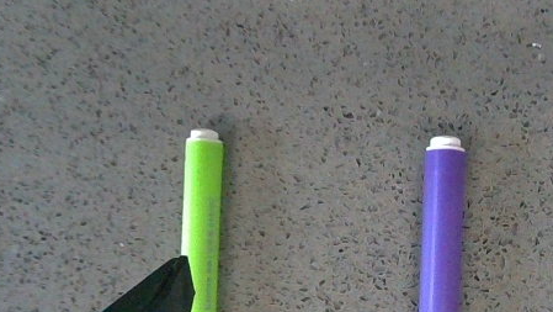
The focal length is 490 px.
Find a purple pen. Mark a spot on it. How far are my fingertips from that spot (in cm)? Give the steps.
Where the fingertips would meet: at (381, 277), depth: about 10.2 cm
Purple pen: at (444, 169), depth: about 18.6 cm
Ahead = object depth - fingertip depth = 18.6 - 10.2 = 8.4 cm
Right of the fingertips: about 3.1 cm
Down from the fingertips: about -2.3 cm
Straight-line distance = sqrt(ahead^2 + right^2 + down^2) = sqrt(8.4^2 + 3.1^2 + (-2.3)^2) = 9.2 cm
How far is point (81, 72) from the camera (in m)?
0.230
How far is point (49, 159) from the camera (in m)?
0.227
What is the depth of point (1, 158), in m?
0.232
